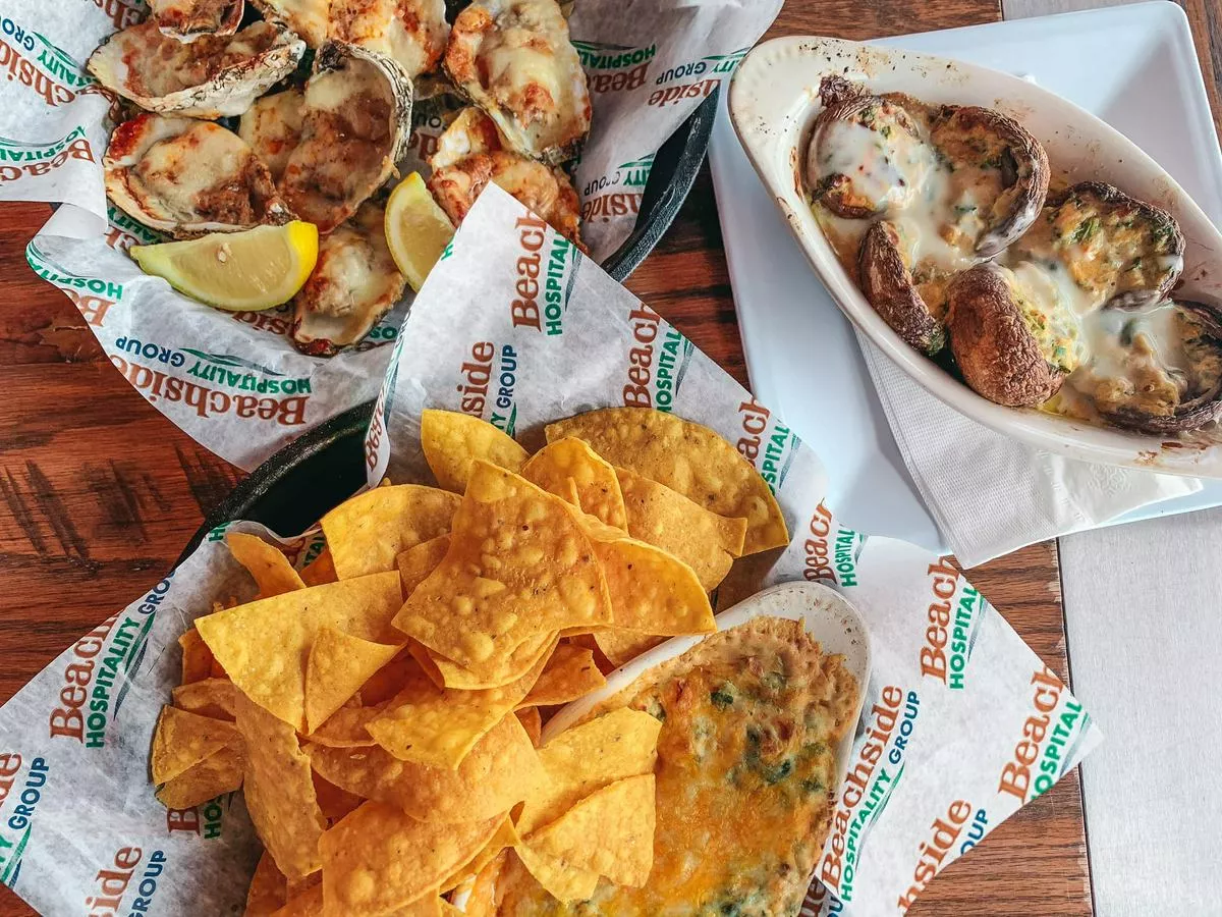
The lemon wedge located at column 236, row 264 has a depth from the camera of 558 mm.
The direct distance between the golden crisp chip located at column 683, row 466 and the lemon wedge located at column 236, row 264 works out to 195 mm.
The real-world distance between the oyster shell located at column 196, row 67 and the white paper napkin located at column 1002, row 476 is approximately 377 mm.
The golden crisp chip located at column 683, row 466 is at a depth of 551 mm.
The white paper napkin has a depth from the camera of 602 mm.
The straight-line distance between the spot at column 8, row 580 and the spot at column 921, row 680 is 375 mm.
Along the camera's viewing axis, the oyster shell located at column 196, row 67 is 571 mm out.
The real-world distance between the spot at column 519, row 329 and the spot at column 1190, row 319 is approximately 279 mm.
